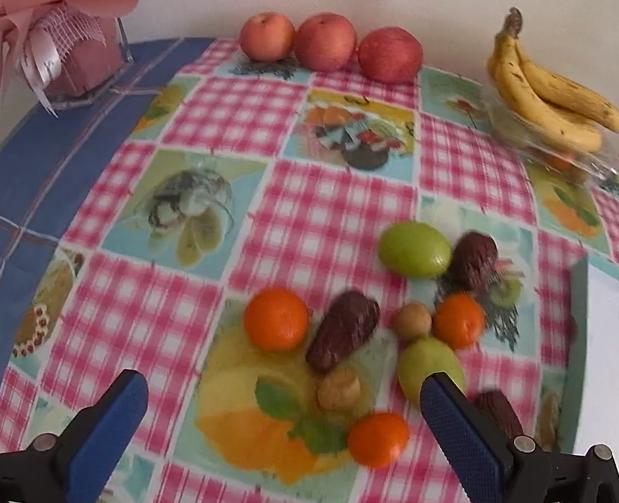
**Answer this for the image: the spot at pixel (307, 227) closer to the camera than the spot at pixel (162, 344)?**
no

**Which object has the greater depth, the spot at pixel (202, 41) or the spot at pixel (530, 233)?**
spot at pixel (202, 41)

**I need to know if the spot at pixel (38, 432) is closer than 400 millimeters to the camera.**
yes

